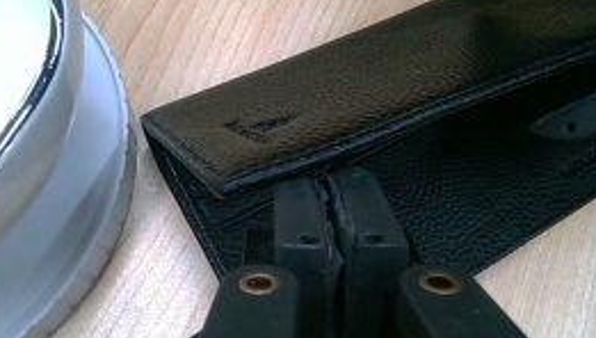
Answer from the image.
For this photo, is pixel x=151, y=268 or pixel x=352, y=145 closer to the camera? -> pixel x=352, y=145
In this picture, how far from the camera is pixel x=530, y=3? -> about 169 mm
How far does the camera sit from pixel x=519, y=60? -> about 119 mm
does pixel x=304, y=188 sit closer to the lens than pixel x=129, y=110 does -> yes
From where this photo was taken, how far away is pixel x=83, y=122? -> about 161 mm
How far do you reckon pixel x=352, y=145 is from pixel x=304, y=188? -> about 16 mm
